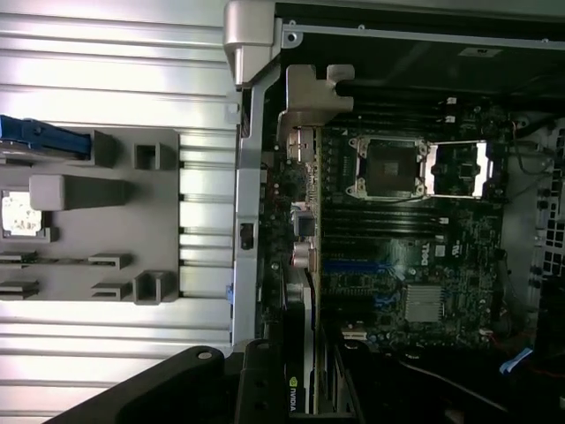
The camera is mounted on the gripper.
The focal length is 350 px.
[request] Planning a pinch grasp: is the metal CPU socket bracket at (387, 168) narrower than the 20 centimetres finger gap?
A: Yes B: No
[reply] A
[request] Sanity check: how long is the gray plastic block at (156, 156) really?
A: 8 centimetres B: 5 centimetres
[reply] B
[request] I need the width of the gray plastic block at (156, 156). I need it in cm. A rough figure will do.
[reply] 3 centimetres.
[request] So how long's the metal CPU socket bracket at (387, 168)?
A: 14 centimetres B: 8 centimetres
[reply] A
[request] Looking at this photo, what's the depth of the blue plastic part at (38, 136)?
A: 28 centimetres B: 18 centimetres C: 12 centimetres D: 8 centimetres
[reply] A
